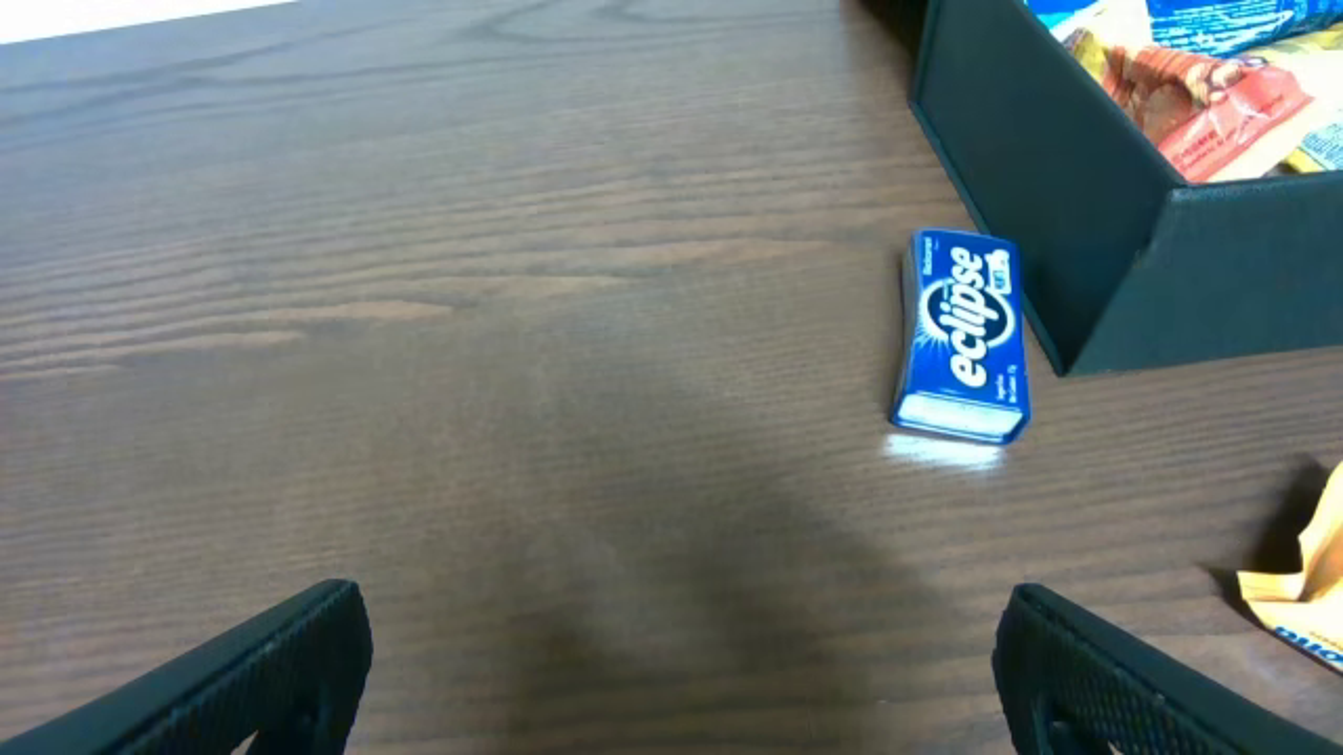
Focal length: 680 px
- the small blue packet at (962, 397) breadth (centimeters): 3.7
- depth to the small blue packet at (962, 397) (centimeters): 21.0
